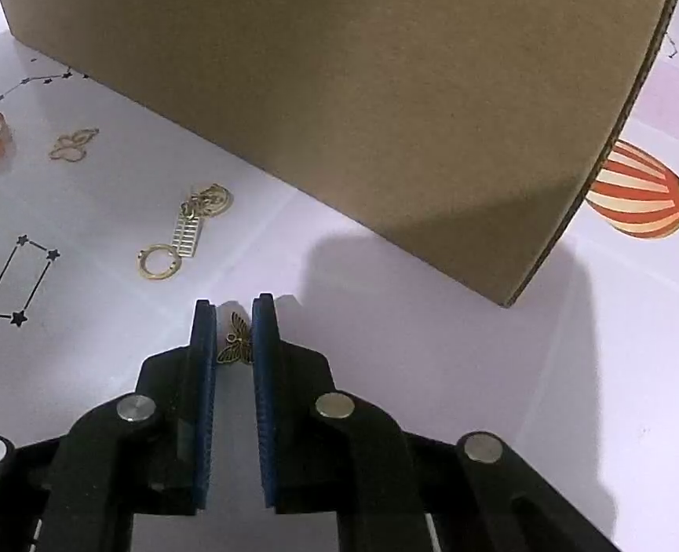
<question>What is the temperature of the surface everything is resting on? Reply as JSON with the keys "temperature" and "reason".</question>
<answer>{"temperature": null, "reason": "I can't tell the temperature of the surface from a photo."}</answer>
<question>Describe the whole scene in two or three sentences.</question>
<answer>Two black gripper jaws with blue inner faces reach in from the bottom, with a small butterfly-shaped metal charm between them. A few other small gold-coloured pieces lie to the upper left on a pale surface printed with star patterns. A large brown cardboard object fills much of the top and casts a shadow, and an orange and cream striped shape shows at the right.</answer>
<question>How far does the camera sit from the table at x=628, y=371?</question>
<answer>About 13.5cm from the camera.</answer>
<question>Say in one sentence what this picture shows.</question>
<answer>A black gripper with blue-lined jaws is around a small butterfly-shaped charm on a pale printed surface, with other small gold-coloured pieces and a brown cardboard object nearby.</answer>
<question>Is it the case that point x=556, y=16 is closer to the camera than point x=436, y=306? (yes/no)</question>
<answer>Yes.</answer>
